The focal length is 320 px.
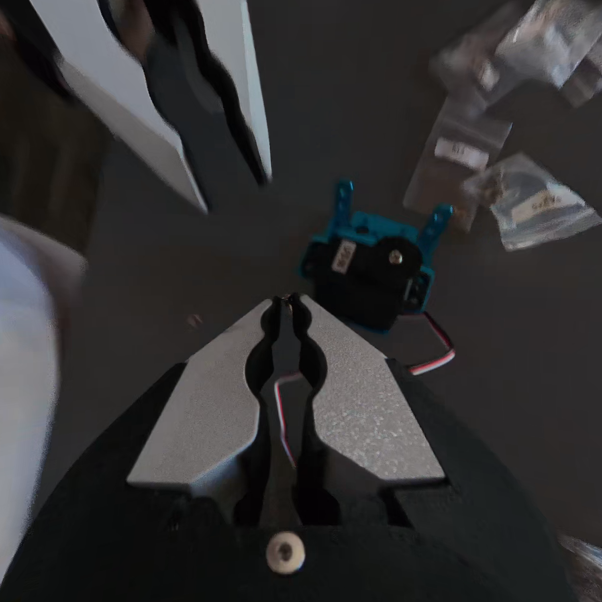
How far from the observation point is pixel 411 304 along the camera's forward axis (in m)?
0.134

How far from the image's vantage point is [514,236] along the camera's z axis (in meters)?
0.173

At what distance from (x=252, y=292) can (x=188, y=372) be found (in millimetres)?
101

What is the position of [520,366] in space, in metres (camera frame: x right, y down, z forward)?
(0.114, 0.036, 0.171)

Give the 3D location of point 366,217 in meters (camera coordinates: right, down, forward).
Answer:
(0.036, -0.046, 0.190)

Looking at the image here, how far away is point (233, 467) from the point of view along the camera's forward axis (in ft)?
0.212

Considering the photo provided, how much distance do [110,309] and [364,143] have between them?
7.06 inches

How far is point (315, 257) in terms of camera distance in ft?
0.500

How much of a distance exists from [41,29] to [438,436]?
0.551 feet

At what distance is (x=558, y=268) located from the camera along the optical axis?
0.180 metres

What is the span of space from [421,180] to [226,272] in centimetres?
12.3

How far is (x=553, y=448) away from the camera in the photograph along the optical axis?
0.531 ft

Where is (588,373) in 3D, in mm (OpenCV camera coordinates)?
(147, 38, 168)

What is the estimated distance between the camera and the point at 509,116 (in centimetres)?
19.6

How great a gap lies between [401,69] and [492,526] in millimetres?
232

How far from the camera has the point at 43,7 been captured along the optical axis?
10.9cm

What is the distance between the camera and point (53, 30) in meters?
0.110
